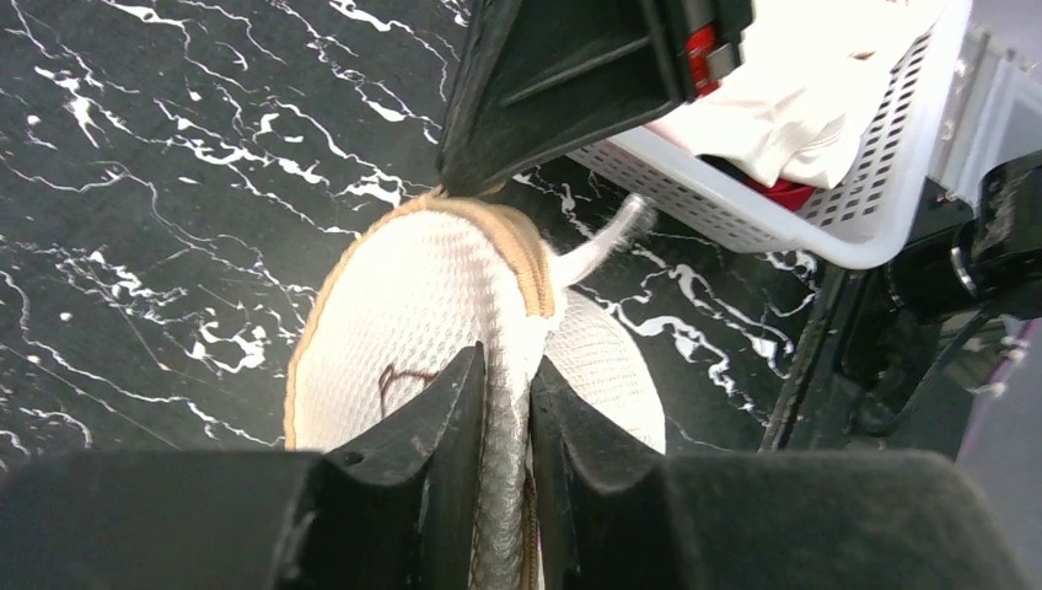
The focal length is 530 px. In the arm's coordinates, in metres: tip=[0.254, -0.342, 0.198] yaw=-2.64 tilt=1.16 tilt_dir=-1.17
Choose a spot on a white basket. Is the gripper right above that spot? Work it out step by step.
White basket: at (852, 224)
Spot straight below the gripper: (504, 367)
Error right in the image: about 0.233 m
Error up in the image: about 0.108 m
Image right, in the arm's axes = (cos(yaw), sin(yaw)) = (cos(-2.64), sin(-2.64)) = (-0.877, -0.481)
Image up, in the arm's axes = (-sin(yaw), cos(yaw)) = (0.481, -0.877)
Move = error right * image right + error up * image up = 0.233 * (-0.877, -0.481) + 0.108 * (0.481, -0.877) = (-0.152, -0.207) m
Goal = tip + move = (0.254, -0.342) + (-0.152, -0.207) = (0.102, -0.549) m
Length of the move = sqrt((-0.152)^2 + (-0.207)^2) = 0.257 m
Lined up (within 0.02 m)? 0.257 >= 0.02, so no
